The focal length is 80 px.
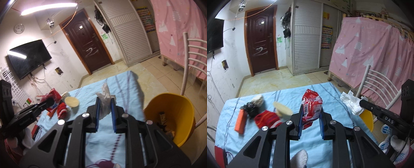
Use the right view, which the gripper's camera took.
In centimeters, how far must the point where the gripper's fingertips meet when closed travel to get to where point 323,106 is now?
15.7

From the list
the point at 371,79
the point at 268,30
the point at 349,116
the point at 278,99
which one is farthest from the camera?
the point at 268,30

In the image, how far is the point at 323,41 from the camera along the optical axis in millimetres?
1850

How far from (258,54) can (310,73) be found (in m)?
1.610

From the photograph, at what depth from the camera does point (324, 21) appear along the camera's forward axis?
1493 mm

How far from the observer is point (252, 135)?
0.157m

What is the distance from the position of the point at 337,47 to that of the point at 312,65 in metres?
0.874

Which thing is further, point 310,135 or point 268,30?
point 268,30

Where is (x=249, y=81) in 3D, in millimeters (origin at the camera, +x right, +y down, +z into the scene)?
(-1684, -163, 1682)

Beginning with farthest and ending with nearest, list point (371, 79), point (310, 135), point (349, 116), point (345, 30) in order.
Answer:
point (345, 30) > point (371, 79) > point (349, 116) > point (310, 135)

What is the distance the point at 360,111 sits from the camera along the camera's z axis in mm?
148

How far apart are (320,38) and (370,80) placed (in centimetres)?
152.4

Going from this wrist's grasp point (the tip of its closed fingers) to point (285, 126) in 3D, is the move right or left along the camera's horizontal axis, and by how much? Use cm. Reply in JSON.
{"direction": "left", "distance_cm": 2.5}

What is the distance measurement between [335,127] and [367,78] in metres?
0.637

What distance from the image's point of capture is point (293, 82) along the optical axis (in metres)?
1.736

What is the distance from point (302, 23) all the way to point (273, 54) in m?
1.215

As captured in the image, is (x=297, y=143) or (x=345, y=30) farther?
(x=345, y=30)

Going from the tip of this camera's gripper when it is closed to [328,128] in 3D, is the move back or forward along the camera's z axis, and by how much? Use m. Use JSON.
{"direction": "back", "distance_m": 0.057}

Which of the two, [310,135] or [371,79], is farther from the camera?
[371,79]

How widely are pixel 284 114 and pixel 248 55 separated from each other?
231.5cm

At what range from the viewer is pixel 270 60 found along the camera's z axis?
2.045 m

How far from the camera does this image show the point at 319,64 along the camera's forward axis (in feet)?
7.080

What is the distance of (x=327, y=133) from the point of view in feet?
0.217

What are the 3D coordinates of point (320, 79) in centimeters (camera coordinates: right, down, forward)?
(22.1, -20.3, 190.2)

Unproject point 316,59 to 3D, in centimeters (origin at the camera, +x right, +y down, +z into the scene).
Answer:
(13.5, -76.0, 202.8)

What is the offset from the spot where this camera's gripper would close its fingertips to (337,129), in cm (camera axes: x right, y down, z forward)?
(2.6, 0.5, -6.5)

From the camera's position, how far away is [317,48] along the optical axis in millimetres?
1868
